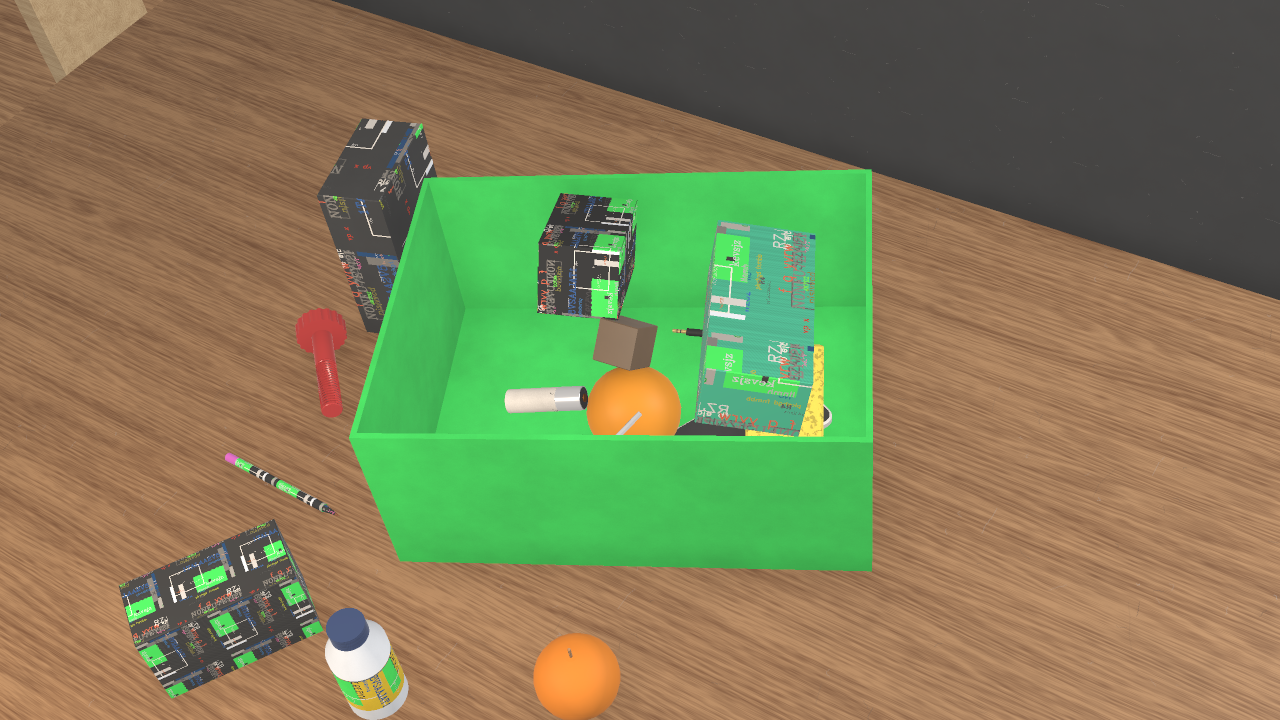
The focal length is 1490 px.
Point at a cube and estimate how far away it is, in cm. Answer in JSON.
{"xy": [625, 343], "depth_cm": 125.0}
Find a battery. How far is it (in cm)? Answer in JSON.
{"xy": [546, 399], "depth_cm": 127.6}
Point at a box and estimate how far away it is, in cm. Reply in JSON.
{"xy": [219, 609], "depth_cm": 116.2}
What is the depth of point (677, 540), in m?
1.21
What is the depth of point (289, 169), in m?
1.64
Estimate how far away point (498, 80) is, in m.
1.71
